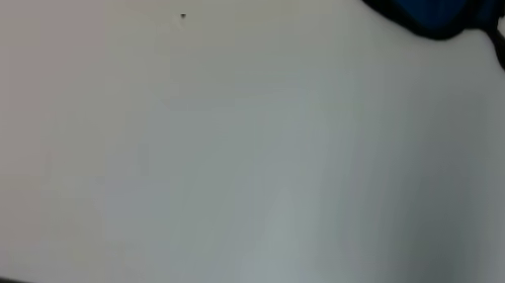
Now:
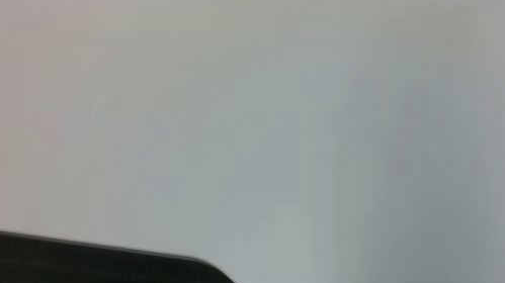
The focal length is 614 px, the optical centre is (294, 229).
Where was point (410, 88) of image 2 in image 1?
[414, 173]
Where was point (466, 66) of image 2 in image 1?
[469, 152]
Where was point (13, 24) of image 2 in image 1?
[36, 87]
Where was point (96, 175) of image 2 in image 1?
[124, 243]
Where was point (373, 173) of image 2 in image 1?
[373, 254]
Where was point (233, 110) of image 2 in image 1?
[247, 186]
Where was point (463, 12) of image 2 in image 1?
[473, 95]
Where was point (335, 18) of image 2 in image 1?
[347, 95]
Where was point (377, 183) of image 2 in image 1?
[376, 264]
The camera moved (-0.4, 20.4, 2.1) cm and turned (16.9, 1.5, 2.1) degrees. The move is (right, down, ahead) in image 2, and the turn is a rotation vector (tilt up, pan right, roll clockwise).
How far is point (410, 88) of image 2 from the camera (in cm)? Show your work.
In image 1: (414, 173)
Lens distortion: small
Corrected for the turn = (414, 173) rotated by (-16.9, -1.5, -2.1) degrees = (400, 352)
Shift in y = 352 - 88 = 264 px
Pixels from centre = 352 - 229 = 123 px
Depth = (focal length × move down - pixels from centre × move ahead) / shift = (614 × 20.4 - 123 × 2.1) / 264 = (12525.6 - 258.3) / 264 = 12267.3 / 264 = 46.5 cm
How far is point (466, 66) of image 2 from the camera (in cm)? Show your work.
In image 1: (469, 152)
Lens distortion: small
Corrected for the turn = (469, 152) rotated by (-16.9, -1.5, -2.1) degrees = (453, 328)
Shift in y = 328 - 66 = 262 px
Pixels from centre = 328 - 229 = 99 px
Depth = (focal length × move down - pixels from centre × move ahead) / shift = (614 × 20.4 - 99 × 2.1) / 262 = (12525.6 - 207.9) / 262 = 12317.7 / 262 = 47.0 cm
